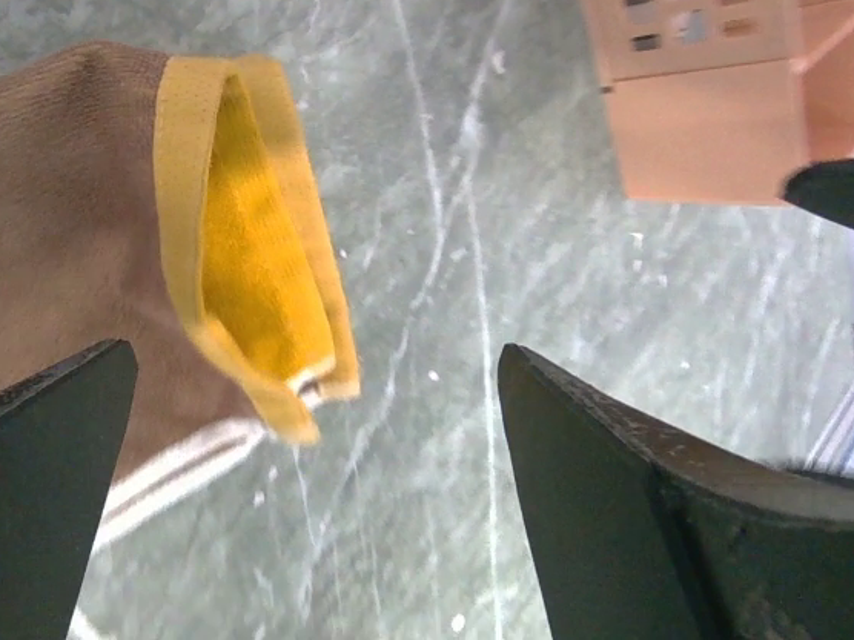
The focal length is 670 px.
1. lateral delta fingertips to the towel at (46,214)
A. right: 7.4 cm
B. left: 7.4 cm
B.
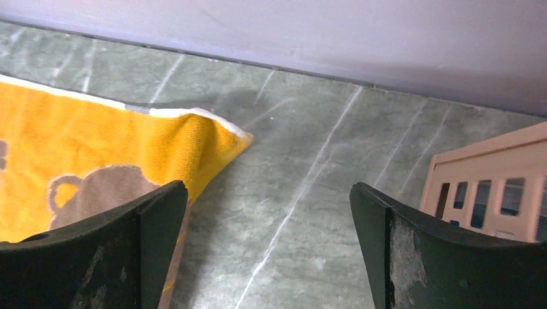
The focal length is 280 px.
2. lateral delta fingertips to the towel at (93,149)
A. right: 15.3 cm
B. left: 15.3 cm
B.
